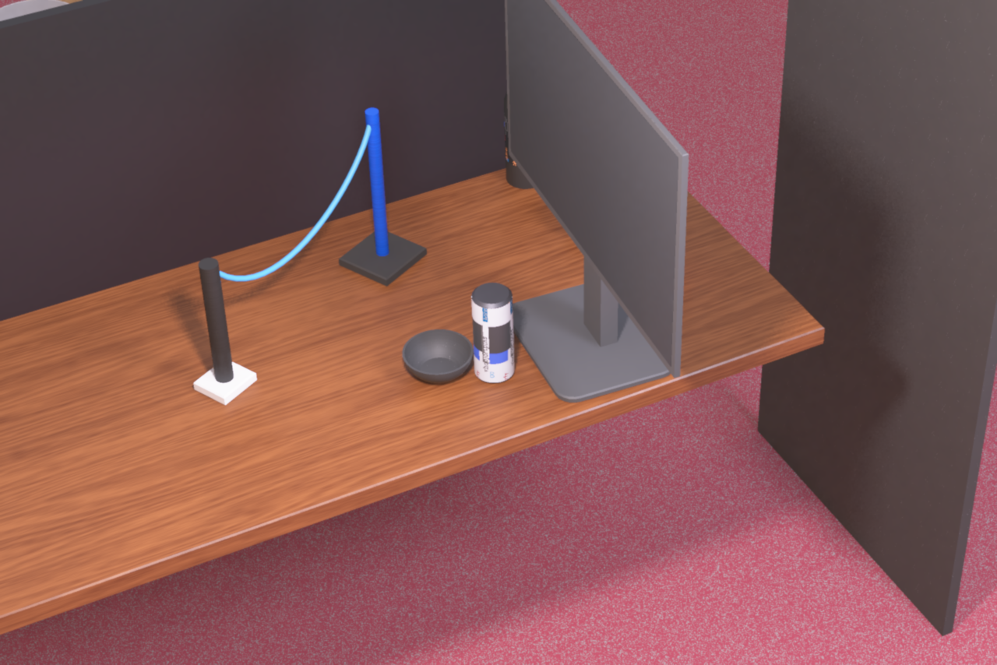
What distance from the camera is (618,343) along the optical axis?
2.78m

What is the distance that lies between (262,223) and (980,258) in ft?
3.72

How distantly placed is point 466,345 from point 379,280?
0.698ft

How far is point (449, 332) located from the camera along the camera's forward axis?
9.088 feet

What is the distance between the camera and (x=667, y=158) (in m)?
2.35

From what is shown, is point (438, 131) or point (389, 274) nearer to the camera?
point (389, 274)

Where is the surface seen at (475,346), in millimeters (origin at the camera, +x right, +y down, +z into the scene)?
(-30, 19, 2711)

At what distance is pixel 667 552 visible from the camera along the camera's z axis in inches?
139.20

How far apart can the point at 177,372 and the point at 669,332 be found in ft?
2.29

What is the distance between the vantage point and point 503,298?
8.730 feet

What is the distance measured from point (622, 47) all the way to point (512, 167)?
5.955 ft

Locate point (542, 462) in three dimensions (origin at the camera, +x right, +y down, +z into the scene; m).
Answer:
(0.079, 0.234, 3.718)

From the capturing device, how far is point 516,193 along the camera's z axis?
3072 millimetres

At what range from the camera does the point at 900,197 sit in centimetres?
308.0

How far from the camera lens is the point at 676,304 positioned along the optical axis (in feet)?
8.02

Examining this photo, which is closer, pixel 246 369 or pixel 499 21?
pixel 246 369

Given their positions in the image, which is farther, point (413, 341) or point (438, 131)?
point (438, 131)
